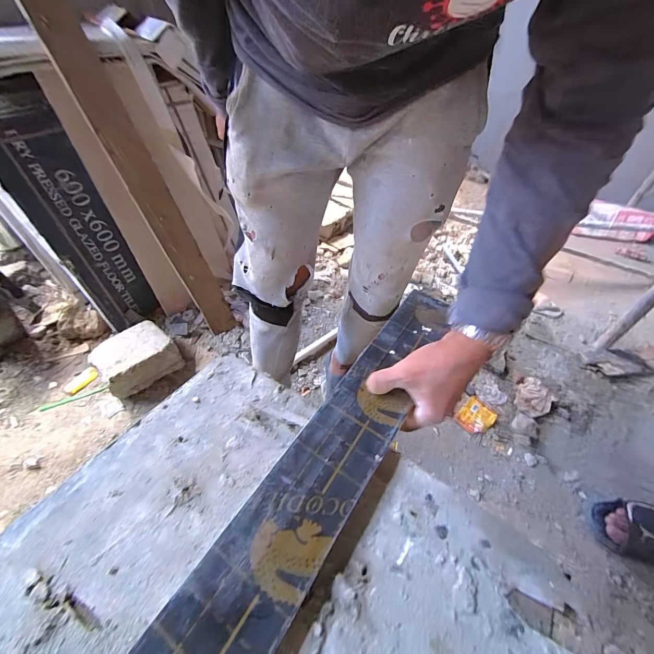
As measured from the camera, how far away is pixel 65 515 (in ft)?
0.899

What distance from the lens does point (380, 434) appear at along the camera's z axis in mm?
326

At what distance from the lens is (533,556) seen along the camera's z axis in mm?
269

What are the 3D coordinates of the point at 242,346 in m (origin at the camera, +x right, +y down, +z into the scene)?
(-0.282, 0.063, 1.043)

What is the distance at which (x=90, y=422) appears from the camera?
2.769 ft

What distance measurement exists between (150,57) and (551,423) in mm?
1582

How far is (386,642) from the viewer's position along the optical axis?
23.0 cm

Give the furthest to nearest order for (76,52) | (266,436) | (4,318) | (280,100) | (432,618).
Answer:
(4,318)
(76,52)
(280,100)
(266,436)
(432,618)

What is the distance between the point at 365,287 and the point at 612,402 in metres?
1.005

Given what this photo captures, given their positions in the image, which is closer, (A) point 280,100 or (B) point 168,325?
(A) point 280,100

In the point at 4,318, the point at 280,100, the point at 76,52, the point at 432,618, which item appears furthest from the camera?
the point at 4,318

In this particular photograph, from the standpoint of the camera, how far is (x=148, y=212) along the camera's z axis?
2.886 ft

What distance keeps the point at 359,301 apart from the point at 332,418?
1.017 ft

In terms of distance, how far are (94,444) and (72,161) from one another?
2.511 ft

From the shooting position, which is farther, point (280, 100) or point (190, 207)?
point (190, 207)

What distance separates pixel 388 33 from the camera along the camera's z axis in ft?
0.683

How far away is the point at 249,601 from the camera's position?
23.0 cm

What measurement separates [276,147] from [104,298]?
2.756 feet

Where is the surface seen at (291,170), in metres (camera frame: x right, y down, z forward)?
(-0.053, -0.235, 0.470)

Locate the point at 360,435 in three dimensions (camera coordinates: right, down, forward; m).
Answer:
(0.035, 0.112, 0.324)

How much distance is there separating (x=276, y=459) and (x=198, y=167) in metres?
1.134

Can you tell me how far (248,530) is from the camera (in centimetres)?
25.9

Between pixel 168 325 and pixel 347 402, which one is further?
pixel 168 325
